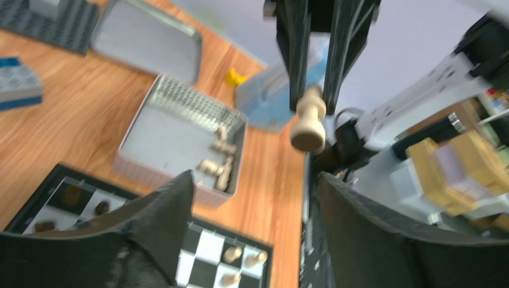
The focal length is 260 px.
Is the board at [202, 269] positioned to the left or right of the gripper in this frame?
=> left
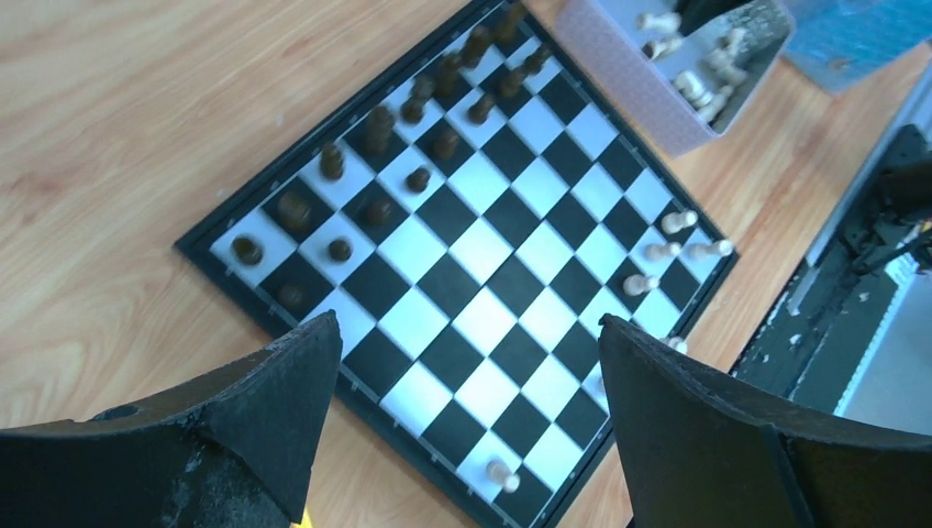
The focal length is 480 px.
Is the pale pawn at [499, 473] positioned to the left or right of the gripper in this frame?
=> right
